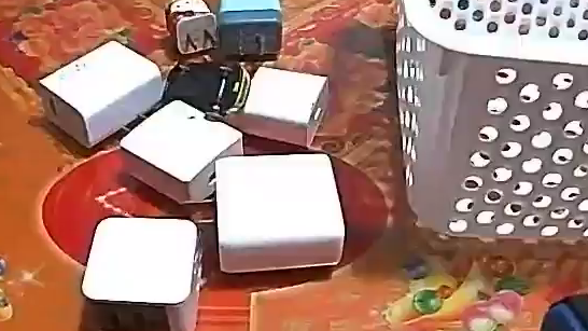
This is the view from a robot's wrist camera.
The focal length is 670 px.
<question>Which side of the image would the white charger block at (175, 148) move toward on its way to the white square block at (277, 206), the left or the right?
Options: left | right</question>
<answer>right</answer>
<question>With fingers that open to 30 mm, is the white square block at (277, 206) narrow enough for the gripper to close around it?
Options: Yes | No</question>
<answer>No</answer>
<question>The white square block at (277, 206) is fixed in place. Closer to the camera or farther from it: which way does the cube at (247, 11) have to go to reach it?
Options: farther | closer</question>
<answer>closer</answer>
<question>Considering the location of the white charger block at (175, 148), what displacement along the camera's left/right, up/down and forward/back would the cube at (247, 11) need to reach it?
Options: 35 mm right, 85 mm up, 102 mm back | 35 mm left, 85 mm up, 102 mm back | 35 mm right, 85 mm down, 102 mm back | 35 mm left, 85 mm down, 102 mm back</question>
<answer>35 mm left, 85 mm down, 102 mm back</answer>
<question>Picture-wise, does getting the cube at (247, 11) to the white square block at (277, 206) require moving it down or up?
Options: up | down</question>
<answer>down</answer>
